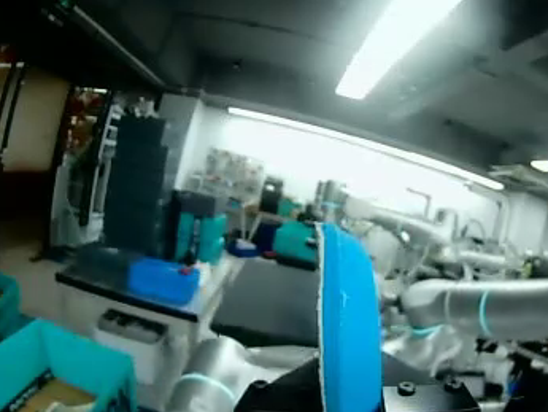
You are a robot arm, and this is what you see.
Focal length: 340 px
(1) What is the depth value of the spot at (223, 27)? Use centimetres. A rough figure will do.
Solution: 366 centimetres
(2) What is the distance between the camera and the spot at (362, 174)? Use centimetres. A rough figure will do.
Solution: 503 centimetres
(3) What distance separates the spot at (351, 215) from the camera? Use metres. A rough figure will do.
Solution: 1.33 metres
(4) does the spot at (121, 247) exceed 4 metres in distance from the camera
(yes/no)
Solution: No
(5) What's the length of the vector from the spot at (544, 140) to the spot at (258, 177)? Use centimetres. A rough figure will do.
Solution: 417 centimetres
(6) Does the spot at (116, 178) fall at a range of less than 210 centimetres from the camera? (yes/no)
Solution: Yes
